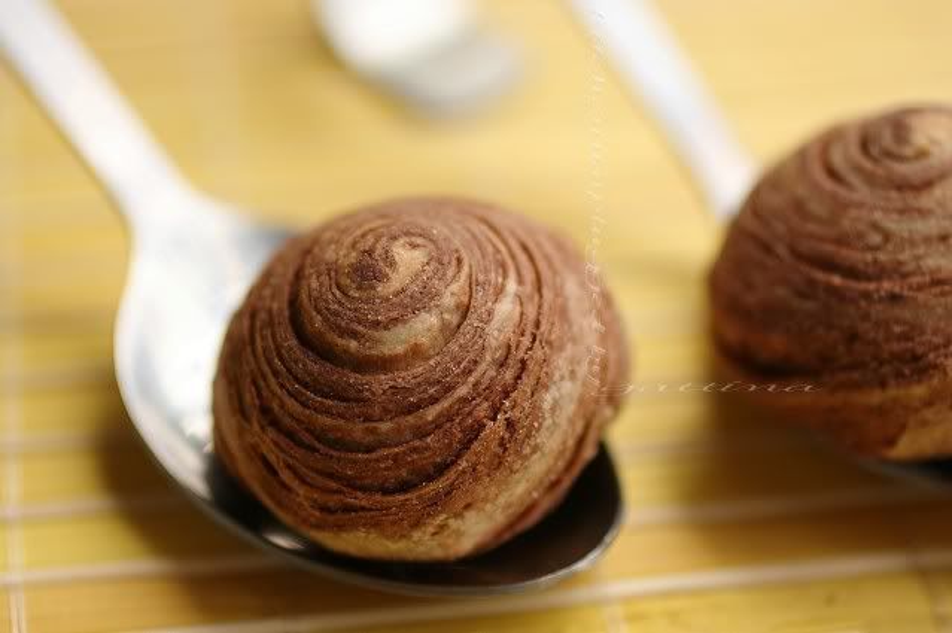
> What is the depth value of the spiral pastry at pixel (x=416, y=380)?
0.193 m
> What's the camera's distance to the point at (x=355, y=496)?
0.194 m
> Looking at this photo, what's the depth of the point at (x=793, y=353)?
0.213 m
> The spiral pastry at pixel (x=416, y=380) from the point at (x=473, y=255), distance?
0.017 m
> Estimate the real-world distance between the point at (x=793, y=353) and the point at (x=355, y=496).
0.059 m
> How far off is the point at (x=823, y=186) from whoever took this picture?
0.215 m
